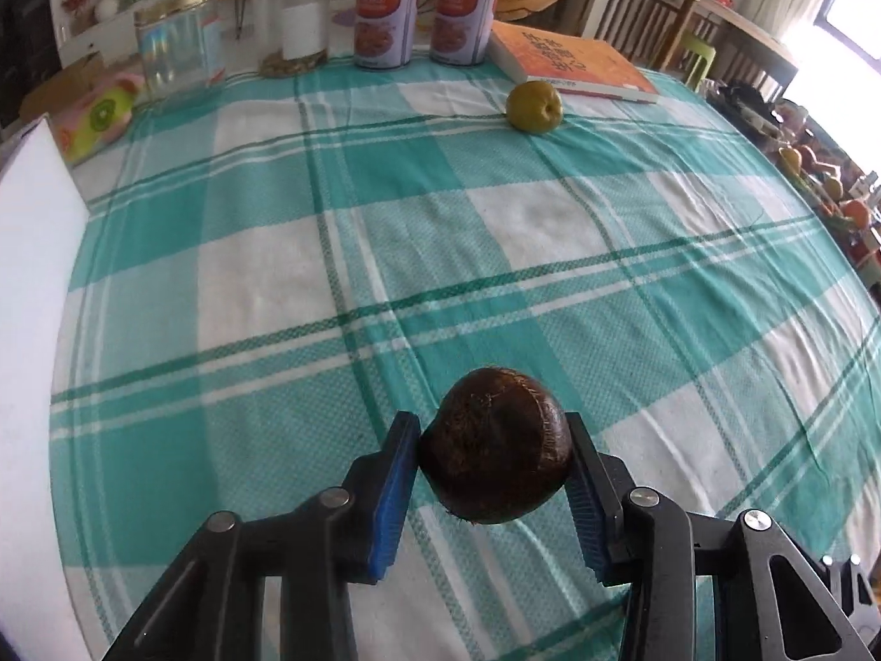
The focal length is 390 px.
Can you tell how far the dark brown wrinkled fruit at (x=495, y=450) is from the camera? 10.2 centimetres
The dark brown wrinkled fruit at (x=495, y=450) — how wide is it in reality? 4.5 centimetres
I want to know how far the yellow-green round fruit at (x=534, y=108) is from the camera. 28.4 centimetres
